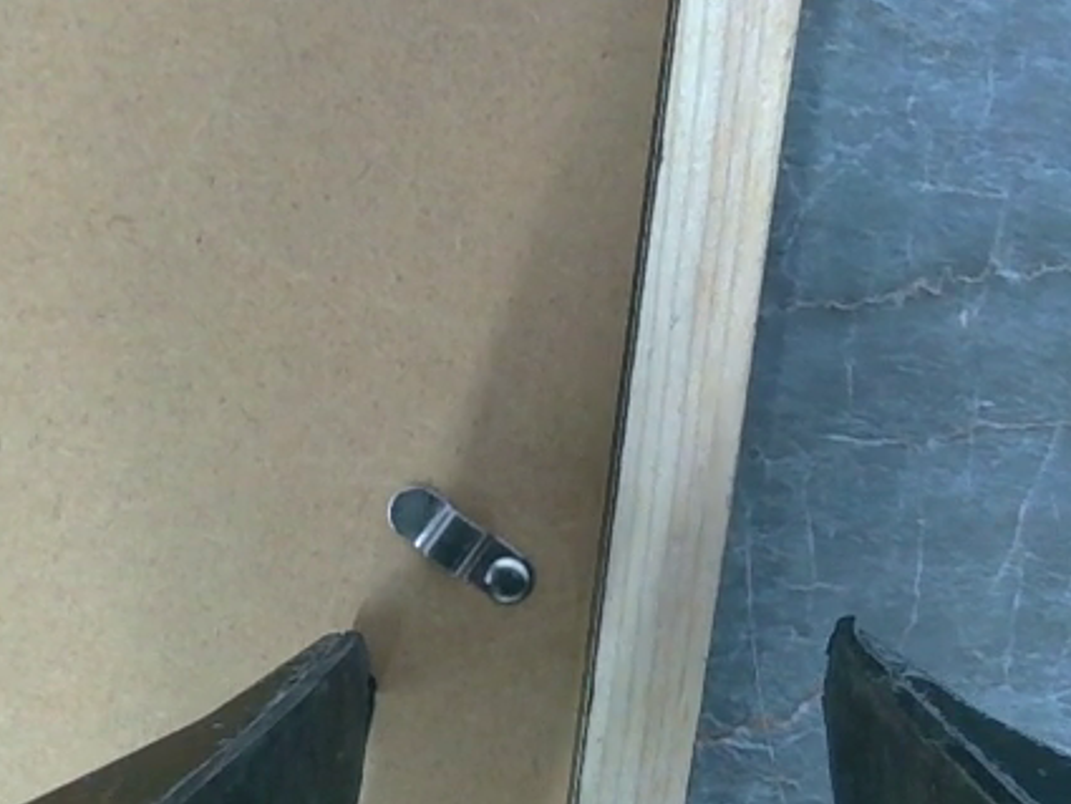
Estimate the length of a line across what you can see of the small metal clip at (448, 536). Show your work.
Actual size ≈ 2.4 cm
Endpoints: (393, 496), (525, 593)
Apparent size = √((525 − 393)² + (593 − 496)²) = 164 px
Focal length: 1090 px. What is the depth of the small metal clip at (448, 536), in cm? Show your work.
Distance from the camera = focal length × actual size ÷ apparent size = 1090 × 2.4 ÷ 164 = 16.0 cm
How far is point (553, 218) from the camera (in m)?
0.155
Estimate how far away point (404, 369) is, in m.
0.158
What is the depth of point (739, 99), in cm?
13.5
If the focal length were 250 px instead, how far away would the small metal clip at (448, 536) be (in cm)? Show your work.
Distance from the camera = focal length × actual size ÷ apparent size = 250 × 2.4 ÷ 164 = 3.7 cm
